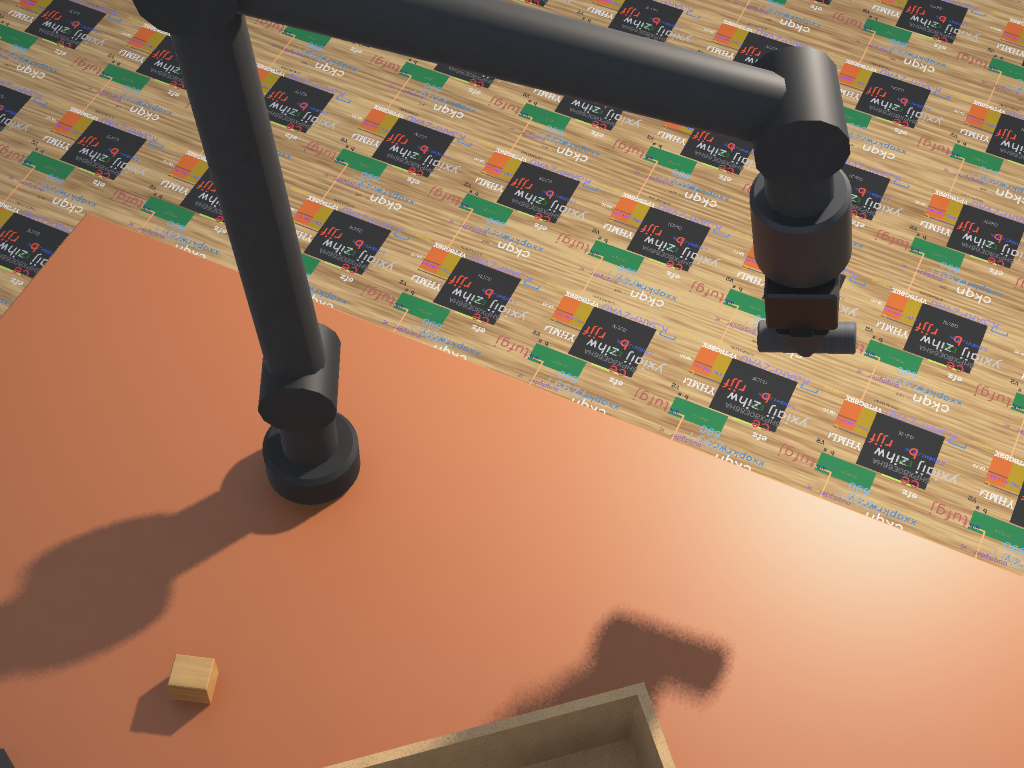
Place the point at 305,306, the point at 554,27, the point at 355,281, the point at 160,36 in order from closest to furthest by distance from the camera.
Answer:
the point at 554,27
the point at 305,306
the point at 355,281
the point at 160,36

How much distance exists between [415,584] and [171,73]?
5.114 ft

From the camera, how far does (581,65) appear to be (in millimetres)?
954

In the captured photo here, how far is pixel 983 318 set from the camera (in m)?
2.36

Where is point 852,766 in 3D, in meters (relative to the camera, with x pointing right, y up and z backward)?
(0.242, -0.272, -1.192)

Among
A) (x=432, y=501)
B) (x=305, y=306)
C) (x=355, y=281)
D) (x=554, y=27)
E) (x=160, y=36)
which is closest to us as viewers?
(x=554, y=27)

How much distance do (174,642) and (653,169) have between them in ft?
4.75

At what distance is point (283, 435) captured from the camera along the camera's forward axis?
1271 millimetres

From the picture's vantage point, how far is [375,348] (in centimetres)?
140.2

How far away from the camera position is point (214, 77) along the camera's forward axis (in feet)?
3.15

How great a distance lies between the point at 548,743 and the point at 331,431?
0.29m

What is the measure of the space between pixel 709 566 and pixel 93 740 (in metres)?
0.47

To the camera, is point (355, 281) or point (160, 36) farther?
point (160, 36)

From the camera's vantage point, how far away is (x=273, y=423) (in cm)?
122.7

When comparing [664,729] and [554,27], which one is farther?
[664,729]

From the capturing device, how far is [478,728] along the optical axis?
1124 mm

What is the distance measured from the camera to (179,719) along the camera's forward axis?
1.21 metres

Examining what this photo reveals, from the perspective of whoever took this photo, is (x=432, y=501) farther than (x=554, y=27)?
Yes

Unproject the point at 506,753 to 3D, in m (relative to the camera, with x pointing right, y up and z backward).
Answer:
(-0.004, -0.255, -1.157)

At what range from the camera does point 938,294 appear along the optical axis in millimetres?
2383

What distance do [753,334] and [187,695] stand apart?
1.30 metres

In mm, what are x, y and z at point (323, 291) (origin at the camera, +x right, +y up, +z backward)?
(-266, 131, -2369)

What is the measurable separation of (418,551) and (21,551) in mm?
304
